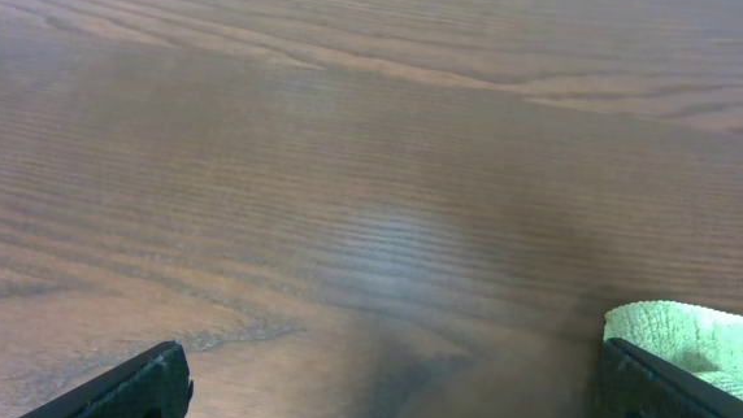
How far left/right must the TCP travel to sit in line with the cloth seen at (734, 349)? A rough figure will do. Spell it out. six inches right
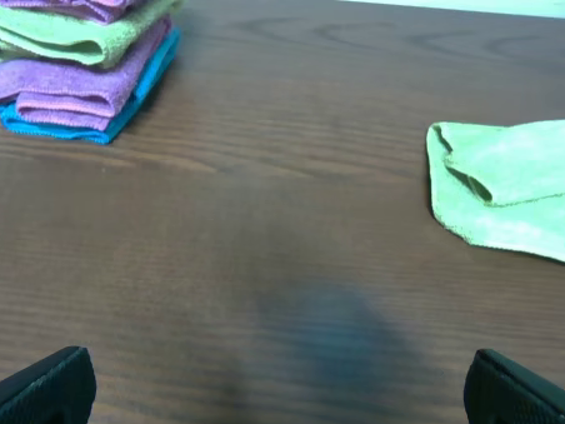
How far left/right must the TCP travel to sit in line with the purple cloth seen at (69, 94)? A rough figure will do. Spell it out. six inches left
